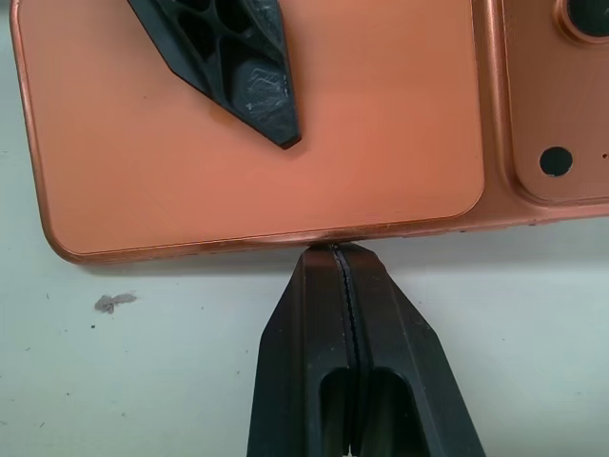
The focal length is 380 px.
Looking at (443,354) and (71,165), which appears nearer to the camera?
(443,354)

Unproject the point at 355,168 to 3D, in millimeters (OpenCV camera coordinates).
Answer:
(13, -14, 89)

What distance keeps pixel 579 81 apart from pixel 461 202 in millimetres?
34

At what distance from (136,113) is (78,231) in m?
0.035

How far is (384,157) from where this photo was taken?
8.8cm

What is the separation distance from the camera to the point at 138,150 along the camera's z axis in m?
0.096

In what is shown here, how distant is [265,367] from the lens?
61 mm

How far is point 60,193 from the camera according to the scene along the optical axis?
9.9 cm

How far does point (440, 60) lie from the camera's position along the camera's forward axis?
8.5cm

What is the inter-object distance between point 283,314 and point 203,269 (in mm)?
44

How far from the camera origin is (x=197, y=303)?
0.348 feet

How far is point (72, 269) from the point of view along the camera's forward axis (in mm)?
112

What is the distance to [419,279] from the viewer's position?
100mm

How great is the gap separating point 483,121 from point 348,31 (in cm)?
3.7

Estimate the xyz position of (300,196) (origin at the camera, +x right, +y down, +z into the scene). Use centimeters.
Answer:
(0.0, -0.8, 9.1)

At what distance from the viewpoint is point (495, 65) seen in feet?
0.269

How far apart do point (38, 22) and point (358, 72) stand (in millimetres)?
85

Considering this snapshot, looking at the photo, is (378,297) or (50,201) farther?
(50,201)

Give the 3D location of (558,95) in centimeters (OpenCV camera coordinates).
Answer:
(5.5, -2.8, 7.9)

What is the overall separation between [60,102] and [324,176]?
0.241 feet
